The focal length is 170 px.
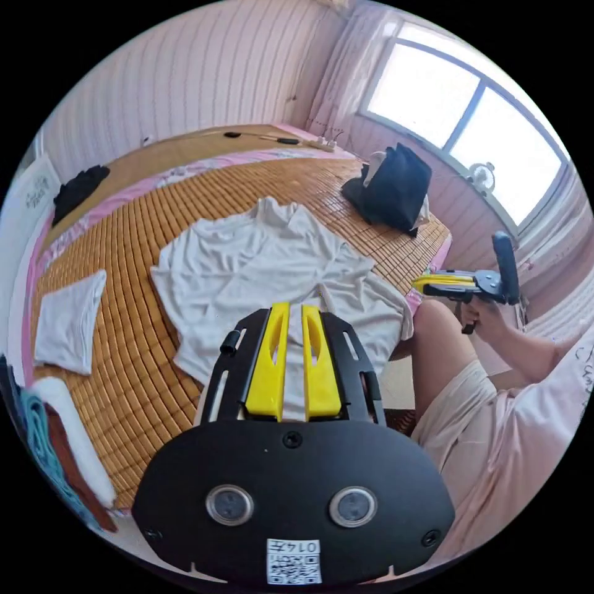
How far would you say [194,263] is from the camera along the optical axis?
0.34 m

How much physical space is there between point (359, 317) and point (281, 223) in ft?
1.07

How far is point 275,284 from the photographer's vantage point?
0.36m

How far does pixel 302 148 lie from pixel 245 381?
4.317 feet

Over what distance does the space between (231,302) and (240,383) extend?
0.27 metres

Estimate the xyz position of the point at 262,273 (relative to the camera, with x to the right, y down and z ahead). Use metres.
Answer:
(-0.080, -0.062, 0.363)

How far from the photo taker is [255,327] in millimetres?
96

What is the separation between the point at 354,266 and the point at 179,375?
45.5 centimetres

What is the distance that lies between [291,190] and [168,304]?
0.54m

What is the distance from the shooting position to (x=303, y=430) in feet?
0.16

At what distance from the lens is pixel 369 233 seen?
537 mm

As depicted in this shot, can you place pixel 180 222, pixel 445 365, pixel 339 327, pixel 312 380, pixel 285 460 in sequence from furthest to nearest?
pixel 180 222, pixel 445 365, pixel 339 327, pixel 312 380, pixel 285 460

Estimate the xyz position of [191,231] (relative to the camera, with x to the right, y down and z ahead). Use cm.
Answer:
(-27.1, -17.9, 36.7)

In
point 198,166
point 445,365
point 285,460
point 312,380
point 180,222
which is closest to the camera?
point 285,460

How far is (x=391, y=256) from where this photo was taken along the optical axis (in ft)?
1.68

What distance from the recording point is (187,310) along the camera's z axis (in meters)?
0.28

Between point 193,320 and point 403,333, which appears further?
point 403,333

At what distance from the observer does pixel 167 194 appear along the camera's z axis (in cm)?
43.5

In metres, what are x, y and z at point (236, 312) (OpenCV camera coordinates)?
(-0.118, 0.016, 0.310)

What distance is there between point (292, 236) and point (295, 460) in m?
0.46

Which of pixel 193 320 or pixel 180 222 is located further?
pixel 180 222

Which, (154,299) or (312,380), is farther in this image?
(154,299)

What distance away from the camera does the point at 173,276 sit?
0.30 m
